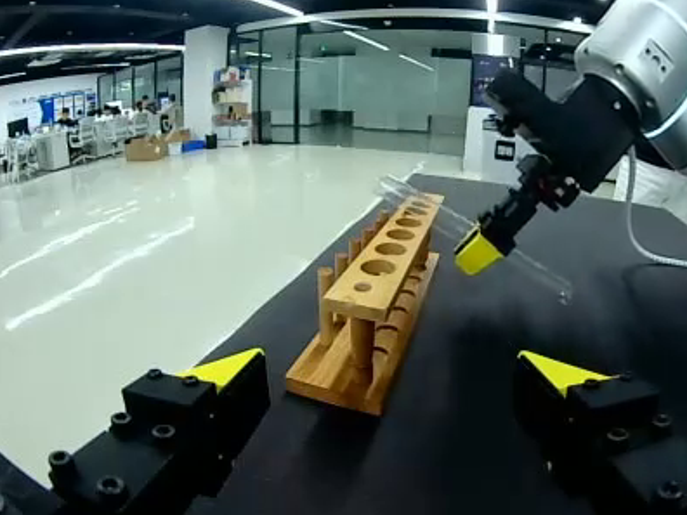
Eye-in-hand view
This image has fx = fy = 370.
### The tilted tube near (545, 285) vs the rack near (372, 295), which is nearer the lens?
rack

### At what distance from the camera does the surface at (195, 358) appear, in m? Digits only.
1.52

### So how far away from us is the surface at (186, 347) in this picture, in m? Digits only.
1.57

### Work out how far the surface at (202, 32) is from the camera's viewpoint. (in m) Digits only.
5.42

### Can you tell how far the surface at (313, 286) is from the camera, in m? Digits only.
0.40

### What's the depth to the surface at (129, 108), in m? Digits only.
5.93

### Let me know the depth of the surface at (209, 59). (in m) Digits only.
5.63

